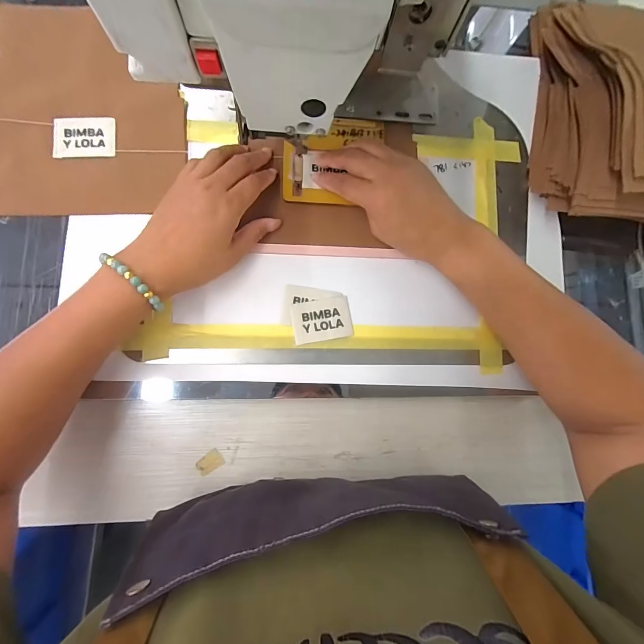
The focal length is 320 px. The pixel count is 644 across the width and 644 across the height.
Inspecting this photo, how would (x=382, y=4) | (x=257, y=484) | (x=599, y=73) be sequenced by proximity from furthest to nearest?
(x=599, y=73) → (x=257, y=484) → (x=382, y=4)

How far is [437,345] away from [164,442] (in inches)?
11.41

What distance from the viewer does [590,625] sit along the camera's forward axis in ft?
0.540

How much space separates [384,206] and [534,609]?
28.2 centimetres

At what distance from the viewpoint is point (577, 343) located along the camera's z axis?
10.21 inches

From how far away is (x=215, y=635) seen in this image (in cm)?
16.1

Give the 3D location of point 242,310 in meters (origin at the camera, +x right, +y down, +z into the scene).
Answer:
(-0.078, -0.011, 0.318)

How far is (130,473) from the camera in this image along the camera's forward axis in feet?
1.032

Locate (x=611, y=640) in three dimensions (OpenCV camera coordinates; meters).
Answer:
(0.141, 0.155, 0.158)

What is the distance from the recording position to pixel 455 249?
0.960ft

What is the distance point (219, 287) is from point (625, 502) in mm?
355

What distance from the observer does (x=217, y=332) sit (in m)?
0.313

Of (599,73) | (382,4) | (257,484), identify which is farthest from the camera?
(599,73)

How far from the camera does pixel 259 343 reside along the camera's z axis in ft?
1.053

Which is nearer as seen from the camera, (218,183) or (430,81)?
(218,183)

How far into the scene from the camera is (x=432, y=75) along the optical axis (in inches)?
13.76

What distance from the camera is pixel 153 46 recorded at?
0.185 m

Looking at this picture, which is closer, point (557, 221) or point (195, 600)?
point (195, 600)

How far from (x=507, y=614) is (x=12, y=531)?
33.7 cm

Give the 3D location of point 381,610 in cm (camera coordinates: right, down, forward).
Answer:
(3.3, 15.9, 17.9)

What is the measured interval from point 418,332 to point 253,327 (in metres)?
0.169

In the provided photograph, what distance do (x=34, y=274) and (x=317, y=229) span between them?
10.69 inches

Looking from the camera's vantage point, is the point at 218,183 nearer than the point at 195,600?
No
